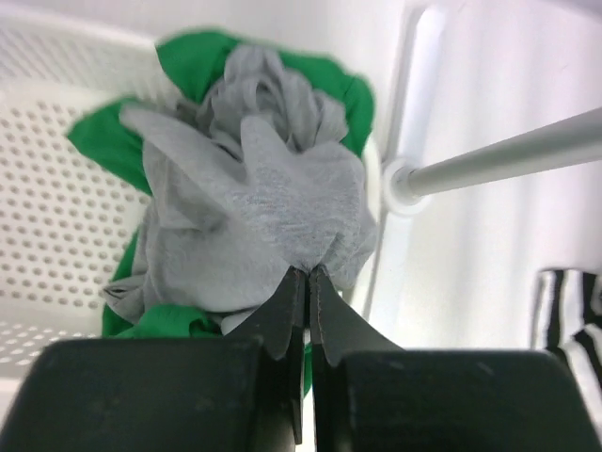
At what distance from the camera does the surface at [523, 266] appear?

About 39.8 centimetres

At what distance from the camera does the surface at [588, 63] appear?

About 42.7 centimetres

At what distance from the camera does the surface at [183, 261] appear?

About 26.8 centimetres

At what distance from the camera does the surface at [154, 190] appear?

About 30.3 centimetres

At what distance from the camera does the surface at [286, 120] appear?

About 24.5 centimetres

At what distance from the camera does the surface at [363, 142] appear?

About 27.3 centimetres

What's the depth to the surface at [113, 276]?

About 30.7 centimetres

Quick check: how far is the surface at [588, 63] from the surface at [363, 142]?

About 35.2 centimetres

